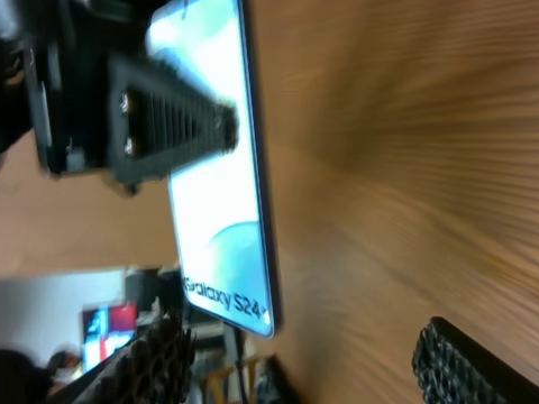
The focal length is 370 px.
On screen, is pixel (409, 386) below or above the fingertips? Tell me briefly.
In the photo, pixel (409, 386) is below the fingertips.
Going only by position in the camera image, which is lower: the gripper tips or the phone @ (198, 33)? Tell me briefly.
The gripper tips are lower in the camera image.
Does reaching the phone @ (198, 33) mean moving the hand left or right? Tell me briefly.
My answer: left.
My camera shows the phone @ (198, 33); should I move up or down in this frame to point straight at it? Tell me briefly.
Looks like up.
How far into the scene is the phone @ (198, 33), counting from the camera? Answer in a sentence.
I'd estimate 16.0 centimeters.
